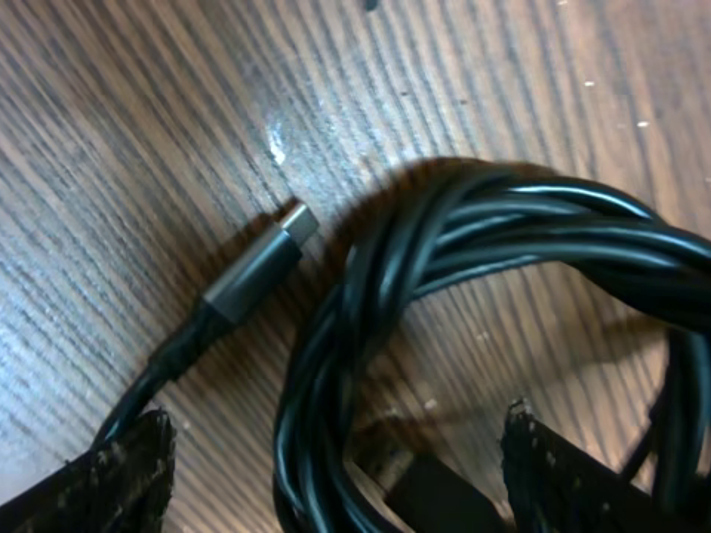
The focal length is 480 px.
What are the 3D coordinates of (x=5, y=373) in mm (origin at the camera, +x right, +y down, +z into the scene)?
(-72, 22, 97)

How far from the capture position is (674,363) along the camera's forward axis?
108mm

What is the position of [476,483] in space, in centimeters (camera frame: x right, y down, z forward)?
(3.6, 6.4, 14.2)

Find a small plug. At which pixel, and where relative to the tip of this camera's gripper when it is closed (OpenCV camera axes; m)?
(252, 267), offset (-0.018, -0.034, 0.004)

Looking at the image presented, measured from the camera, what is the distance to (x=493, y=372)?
0.430 feet

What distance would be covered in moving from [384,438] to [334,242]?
5.7 cm

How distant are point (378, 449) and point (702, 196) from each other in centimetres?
11.1

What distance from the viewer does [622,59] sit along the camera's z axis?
0.370ft

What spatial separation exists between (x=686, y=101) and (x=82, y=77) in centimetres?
13.7

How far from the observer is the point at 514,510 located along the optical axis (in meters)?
0.092

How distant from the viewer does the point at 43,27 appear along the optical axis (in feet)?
0.266

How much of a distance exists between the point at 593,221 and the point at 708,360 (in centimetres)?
4.0

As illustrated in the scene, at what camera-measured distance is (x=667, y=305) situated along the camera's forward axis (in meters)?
0.099

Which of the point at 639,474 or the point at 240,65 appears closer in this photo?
the point at 240,65

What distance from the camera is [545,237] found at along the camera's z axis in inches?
3.86

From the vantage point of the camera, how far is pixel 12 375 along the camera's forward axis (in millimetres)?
97

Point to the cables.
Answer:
(536, 236)
